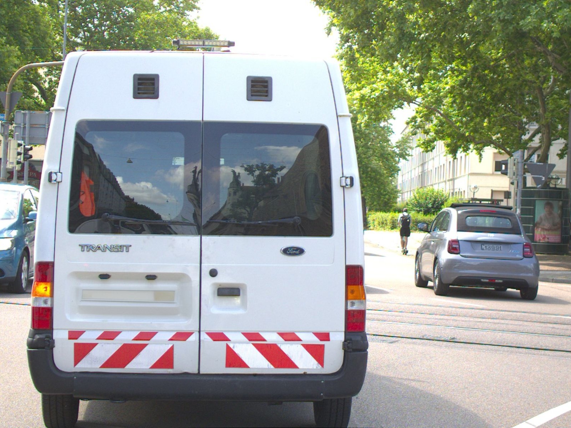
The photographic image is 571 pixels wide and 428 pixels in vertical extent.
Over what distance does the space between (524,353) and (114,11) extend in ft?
212

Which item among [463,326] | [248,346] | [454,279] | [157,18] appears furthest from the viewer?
[157,18]

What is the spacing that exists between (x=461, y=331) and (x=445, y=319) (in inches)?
56.2

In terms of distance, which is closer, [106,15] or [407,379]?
[407,379]

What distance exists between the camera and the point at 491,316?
16.2m

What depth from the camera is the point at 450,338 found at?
43.5ft

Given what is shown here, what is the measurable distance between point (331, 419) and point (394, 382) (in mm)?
2674

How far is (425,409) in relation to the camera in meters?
8.71

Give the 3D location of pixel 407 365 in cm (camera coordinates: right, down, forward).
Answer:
(109, 135, 1096)

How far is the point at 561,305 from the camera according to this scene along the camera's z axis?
19192 mm

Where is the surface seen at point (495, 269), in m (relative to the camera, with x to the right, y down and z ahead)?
(3.33, 0.87, 19.42)

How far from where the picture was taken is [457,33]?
1578 inches

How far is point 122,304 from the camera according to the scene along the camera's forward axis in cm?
674

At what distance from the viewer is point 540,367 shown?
11.2 metres

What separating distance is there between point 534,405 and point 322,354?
292 cm

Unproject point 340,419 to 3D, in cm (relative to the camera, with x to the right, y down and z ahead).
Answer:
(33, 123, 735)

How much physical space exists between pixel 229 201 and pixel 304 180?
1.96 feet

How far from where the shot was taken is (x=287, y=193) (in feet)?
30.9

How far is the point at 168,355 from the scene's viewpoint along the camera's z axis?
22.0 ft

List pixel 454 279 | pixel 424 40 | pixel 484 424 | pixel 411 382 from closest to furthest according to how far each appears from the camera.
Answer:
pixel 484 424
pixel 411 382
pixel 454 279
pixel 424 40

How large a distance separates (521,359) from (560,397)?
233 cm

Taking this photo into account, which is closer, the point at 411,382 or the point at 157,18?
the point at 411,382

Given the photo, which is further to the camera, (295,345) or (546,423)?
(546,423)
